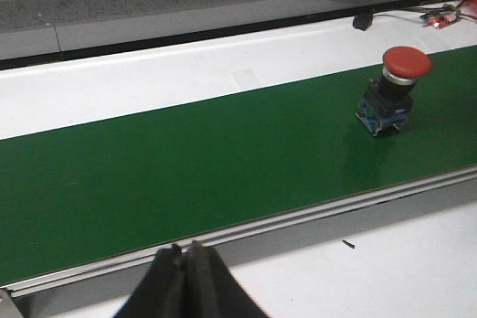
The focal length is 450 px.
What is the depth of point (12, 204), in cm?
36.9
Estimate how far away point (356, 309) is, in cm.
38.2
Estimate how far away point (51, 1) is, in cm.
52.3
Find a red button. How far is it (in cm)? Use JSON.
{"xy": [407, 62], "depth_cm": 36.5}
